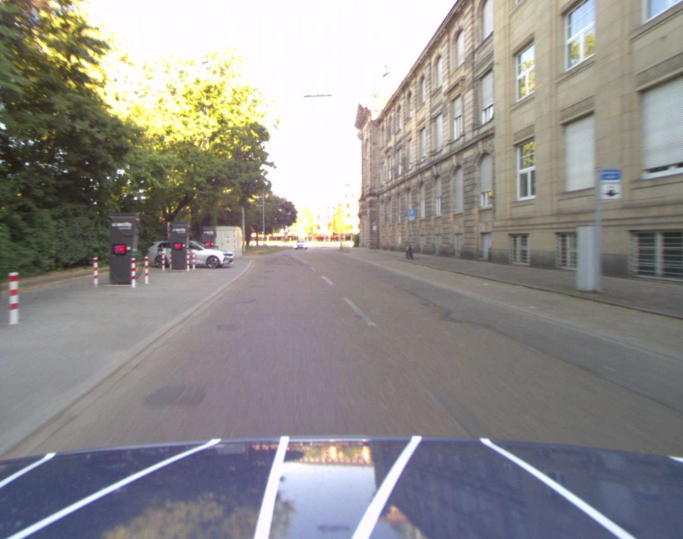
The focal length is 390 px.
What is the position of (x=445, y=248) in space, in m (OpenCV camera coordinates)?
(6.69, -1.48, 27.43)

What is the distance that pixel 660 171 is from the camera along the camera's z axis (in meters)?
12.4

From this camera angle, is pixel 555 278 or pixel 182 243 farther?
pixel 182 243

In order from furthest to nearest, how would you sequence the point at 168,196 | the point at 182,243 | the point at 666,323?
the point at 168,196 > the point at 182,243 > the point at 666,323

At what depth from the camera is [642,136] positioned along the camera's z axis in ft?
42.1

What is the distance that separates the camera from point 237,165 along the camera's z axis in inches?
1028

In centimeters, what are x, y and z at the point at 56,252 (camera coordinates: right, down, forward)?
(-1086, -62, 1333)

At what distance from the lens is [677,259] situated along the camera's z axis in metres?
14.0

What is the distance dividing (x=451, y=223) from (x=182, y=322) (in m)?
22.2

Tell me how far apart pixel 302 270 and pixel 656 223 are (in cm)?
1323

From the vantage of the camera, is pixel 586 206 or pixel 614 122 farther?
pixel 586 206

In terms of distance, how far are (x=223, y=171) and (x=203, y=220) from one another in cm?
1927

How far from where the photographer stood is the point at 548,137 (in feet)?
54.3

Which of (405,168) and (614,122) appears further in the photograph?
(405,168)

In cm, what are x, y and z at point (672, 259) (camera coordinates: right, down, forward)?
(1018, -40, 1397)

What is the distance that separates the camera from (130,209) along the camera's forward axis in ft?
65.8

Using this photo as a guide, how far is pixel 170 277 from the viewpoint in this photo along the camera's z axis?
15.6m

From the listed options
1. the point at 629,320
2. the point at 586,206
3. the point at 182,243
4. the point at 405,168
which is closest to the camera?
the point at 629,320

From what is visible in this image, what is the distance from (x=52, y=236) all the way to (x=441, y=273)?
16253 mm

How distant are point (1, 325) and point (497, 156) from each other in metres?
20.8

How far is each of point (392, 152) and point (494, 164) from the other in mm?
21739

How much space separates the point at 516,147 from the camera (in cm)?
1916

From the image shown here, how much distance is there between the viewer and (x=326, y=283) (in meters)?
14.4
